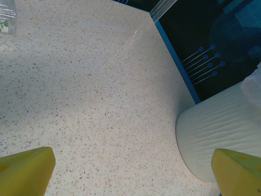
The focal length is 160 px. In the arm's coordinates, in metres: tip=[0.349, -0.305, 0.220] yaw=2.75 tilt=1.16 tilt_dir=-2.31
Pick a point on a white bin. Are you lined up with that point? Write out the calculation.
White bin: at (220, 131)
Where the gripper would land if lowered straight down: (47, 180)
Gap right in the image ≈ 0.300 m
Gap up in the image ≈ 0.107 m
Image right, in the arm's axes = (cos(yaw), sin(yaw)) = (cos(2.75), sin(2.75)) = (-0.924, 0.382)
Image up, in the arm's axes = (-sin(yaw), cos(yaw)) = (-0.382, -0.924)
Move = gap right × image right + gap up × image up = 0.300 × (-0.924, 0.382) + 0.107 × (-0.382, -0.924) = (-0.318, 0.016) m
Goal = tip + move = (0.349, -0.305) + (-0.318, 0.016) = (0.031, -0.289) m
Length of the move = √((-0.318)² + 0.016²) = 0.318 m
Lined up (within 0.02 m)? 0.318 ≥ 0.02, so no
